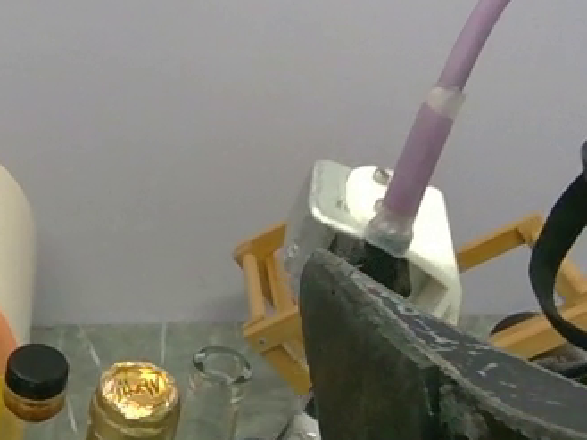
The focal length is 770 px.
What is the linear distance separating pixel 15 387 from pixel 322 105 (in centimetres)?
48.3

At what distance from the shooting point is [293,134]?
2.481 feet

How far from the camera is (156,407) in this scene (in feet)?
0.799

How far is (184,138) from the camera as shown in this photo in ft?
2.319

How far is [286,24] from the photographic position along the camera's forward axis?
69.1 centimetres

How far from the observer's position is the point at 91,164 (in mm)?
682

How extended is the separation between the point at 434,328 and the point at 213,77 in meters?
0.603

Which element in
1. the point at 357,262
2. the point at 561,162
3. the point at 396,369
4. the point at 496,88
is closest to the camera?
the point at 396,369

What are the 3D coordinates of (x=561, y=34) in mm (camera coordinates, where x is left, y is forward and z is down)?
(-262, 830, -188)

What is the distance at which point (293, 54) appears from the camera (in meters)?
0.710

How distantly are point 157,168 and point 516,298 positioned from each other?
51.7 centimetres

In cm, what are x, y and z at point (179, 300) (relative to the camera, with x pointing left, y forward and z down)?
(12.1, 80.4, 8.3)

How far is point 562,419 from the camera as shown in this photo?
0.257 ft

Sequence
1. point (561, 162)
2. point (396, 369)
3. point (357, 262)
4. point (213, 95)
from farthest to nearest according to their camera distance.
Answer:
point (561, 162) → point (213, 95) → point (357, 262) → point (396, 369)

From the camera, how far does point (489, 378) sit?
0.092 metres

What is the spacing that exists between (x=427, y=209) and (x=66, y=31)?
45.5 centimetres

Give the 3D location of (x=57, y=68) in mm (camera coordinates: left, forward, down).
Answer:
(198, 621, -128)

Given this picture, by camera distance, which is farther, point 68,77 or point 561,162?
point 561,162

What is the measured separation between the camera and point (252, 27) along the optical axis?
679 millimetres

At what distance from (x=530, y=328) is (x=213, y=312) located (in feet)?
1.131

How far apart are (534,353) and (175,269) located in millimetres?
341

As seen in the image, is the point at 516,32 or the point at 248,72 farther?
the point at 516,32

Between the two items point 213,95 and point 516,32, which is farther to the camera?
point 516,32
